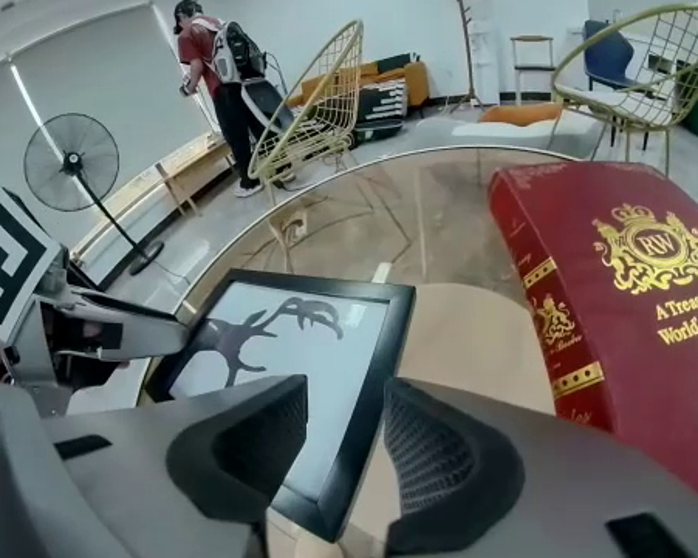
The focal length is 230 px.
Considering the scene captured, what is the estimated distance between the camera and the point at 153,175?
2077 mm

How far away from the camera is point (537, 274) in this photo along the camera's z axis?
0.380 feet

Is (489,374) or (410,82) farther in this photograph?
(410,82)

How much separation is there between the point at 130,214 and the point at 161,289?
1.324 metres

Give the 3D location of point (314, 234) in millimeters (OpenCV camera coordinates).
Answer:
(-59, -78, 401)

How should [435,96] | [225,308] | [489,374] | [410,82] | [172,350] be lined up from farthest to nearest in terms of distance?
[435,96] → [410,82] → [489,374] → [225,308] → [172,350]

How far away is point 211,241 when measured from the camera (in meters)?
1.485

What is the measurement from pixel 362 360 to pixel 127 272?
103.76 inches

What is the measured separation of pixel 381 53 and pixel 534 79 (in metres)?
1.715

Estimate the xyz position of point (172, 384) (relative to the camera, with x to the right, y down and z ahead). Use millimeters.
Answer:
(-152, 94, 167)

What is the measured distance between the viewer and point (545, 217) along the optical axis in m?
0.124

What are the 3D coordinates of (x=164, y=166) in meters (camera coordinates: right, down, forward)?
(-2.176, -1.305, 2.154)

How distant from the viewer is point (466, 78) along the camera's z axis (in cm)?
188.2

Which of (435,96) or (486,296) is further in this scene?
(435,96)

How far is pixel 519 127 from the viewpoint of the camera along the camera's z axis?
61.2 centimetres

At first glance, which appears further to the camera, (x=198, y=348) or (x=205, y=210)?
(x=205, y=210)

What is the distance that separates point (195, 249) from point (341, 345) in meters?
1.744

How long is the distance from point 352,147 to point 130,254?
7.976 feet

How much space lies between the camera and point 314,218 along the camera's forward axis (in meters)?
0.394

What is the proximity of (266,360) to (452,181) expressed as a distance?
36.3cm

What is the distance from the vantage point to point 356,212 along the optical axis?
1.329 ft

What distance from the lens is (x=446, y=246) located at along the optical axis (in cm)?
42.1

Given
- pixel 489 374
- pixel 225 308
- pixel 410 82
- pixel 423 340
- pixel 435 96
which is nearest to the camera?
pixel 225 308
